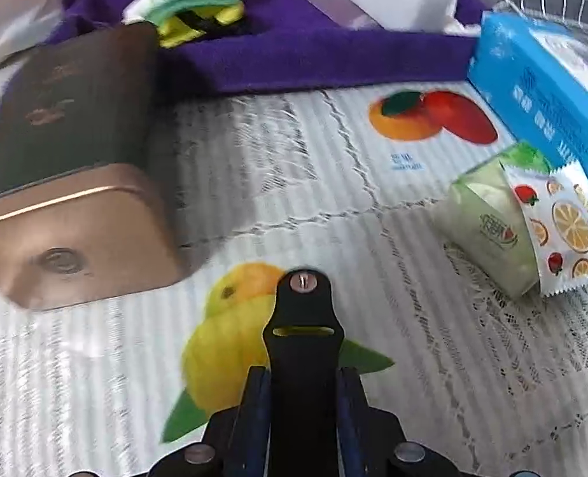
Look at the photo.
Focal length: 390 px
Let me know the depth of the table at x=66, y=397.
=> The depth is 5.0 inches.
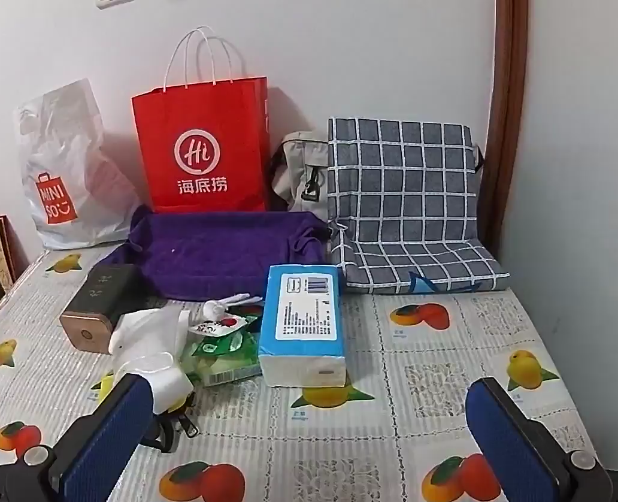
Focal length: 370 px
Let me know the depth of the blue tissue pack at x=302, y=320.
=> The depth is 15.7 inches.
